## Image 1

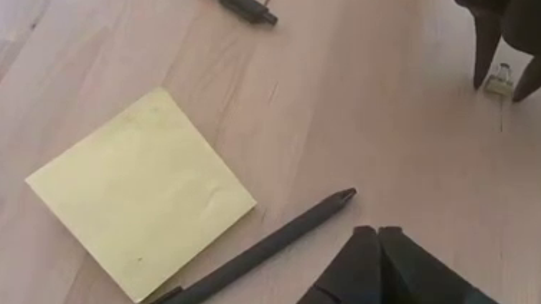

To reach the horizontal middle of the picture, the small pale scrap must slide right.
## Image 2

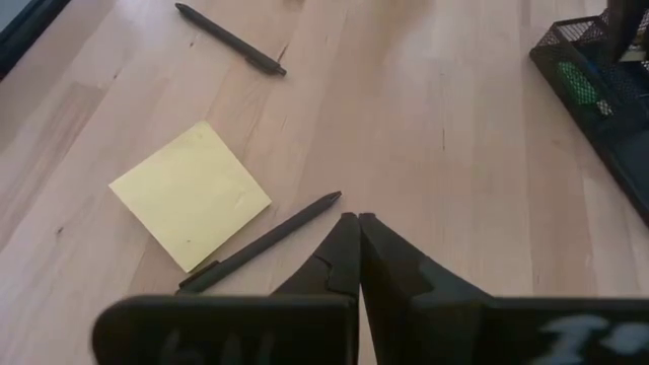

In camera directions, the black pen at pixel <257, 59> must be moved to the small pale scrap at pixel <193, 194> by 0.028 meters left, 0.124 meters down and 0.084 meters back.
